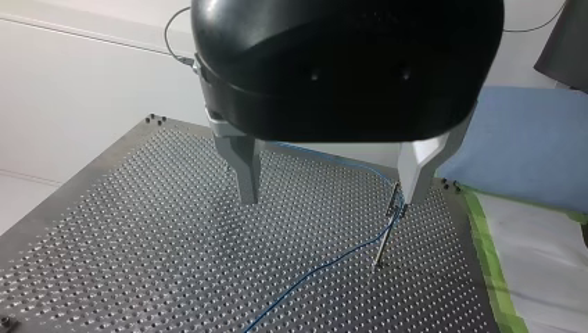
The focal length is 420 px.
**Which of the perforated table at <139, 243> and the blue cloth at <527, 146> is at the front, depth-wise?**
perforated table

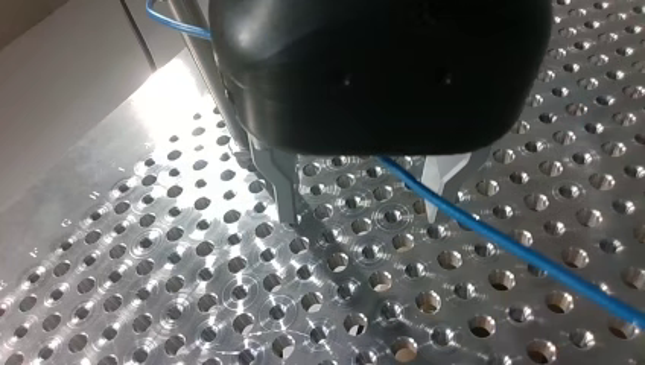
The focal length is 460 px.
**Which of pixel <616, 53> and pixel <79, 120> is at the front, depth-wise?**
pixel <616, 53>

